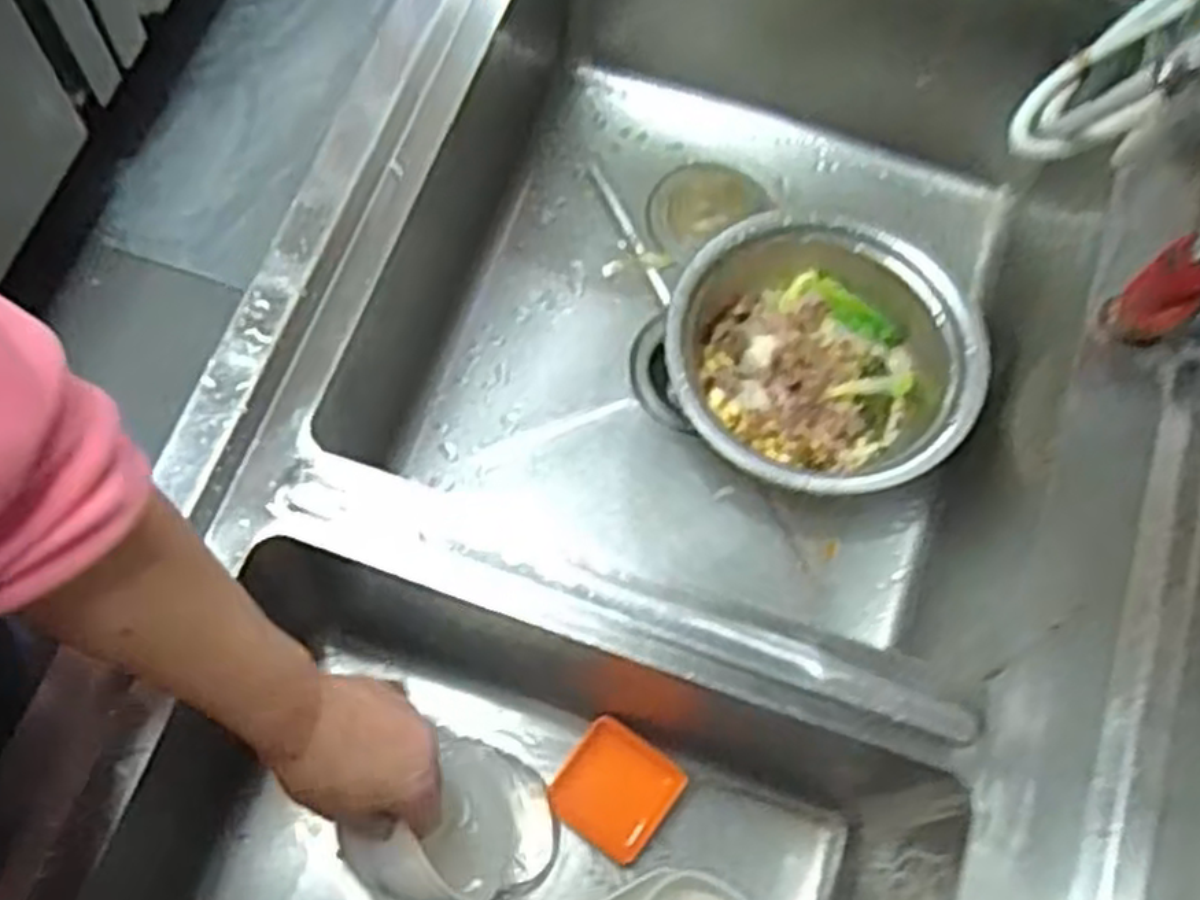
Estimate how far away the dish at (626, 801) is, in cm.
71.4
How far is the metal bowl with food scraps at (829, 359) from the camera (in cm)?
78.5
